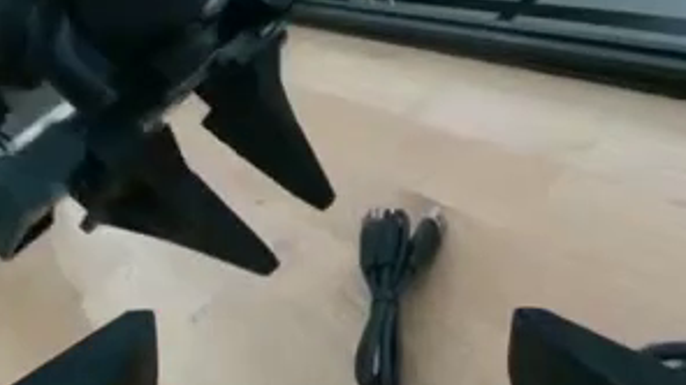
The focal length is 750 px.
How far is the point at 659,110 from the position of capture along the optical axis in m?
0.40

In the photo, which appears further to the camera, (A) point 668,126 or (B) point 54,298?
(B) point 54,298

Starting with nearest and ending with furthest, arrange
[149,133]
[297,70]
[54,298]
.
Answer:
1. [149,133]
2. [54,298]
3. [297,70]

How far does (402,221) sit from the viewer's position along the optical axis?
39.4cm

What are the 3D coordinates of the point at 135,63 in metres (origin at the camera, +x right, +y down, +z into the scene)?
(-0.082, -0.050, 0.287)

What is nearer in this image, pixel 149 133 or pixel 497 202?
pixel 149 133

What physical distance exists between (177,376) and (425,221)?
156 mm

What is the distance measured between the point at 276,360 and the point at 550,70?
24.0 centimetres

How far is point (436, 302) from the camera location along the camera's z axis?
359 mm

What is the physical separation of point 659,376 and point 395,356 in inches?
10.07

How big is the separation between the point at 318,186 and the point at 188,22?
9.5 cm

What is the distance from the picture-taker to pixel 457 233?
39.0 cm

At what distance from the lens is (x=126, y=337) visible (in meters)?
0.09

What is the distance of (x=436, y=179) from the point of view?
432 mm

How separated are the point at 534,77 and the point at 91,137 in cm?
29.5

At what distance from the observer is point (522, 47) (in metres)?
0.48

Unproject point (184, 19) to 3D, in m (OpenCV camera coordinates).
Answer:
(-0.060, -0.065, 0.278)

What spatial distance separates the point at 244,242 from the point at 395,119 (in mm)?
228

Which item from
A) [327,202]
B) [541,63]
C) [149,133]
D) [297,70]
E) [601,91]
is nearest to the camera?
[149,133]

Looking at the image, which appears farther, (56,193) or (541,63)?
(541,63)

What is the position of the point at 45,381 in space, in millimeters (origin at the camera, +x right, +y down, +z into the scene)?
(-31, 20, 74)

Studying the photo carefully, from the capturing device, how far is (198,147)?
60.2 cm

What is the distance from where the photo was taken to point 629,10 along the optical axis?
86.29 inches
